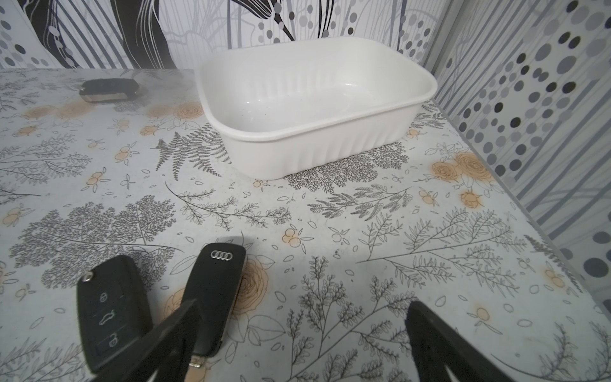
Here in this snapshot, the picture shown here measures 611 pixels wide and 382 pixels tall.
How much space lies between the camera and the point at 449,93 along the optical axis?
0.394 meters

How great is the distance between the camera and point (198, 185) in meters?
0.219

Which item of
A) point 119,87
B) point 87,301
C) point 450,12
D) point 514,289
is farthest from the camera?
point 450,12

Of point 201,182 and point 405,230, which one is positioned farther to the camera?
point 201,182

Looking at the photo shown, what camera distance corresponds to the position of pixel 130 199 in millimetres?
204

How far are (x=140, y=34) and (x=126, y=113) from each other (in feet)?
0.549

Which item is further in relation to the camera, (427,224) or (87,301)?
(427,224)

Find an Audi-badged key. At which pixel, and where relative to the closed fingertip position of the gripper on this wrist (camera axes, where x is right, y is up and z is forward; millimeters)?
[215,298], offset (-57, -14, 44)

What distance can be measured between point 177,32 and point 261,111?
0.710ft

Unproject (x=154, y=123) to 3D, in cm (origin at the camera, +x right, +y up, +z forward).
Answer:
(-18.8, 8.0, 27.3)

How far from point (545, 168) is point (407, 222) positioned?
206 mm

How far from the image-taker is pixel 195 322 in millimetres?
94

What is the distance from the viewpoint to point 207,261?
15.3 cm

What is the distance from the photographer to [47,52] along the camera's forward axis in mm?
361

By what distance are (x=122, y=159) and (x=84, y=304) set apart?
15.0 cm

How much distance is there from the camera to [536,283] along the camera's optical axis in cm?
17.4

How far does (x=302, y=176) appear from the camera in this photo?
233 mm

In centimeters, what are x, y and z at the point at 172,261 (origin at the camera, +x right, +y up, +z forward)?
(-10.5, -5.3, 17.2)
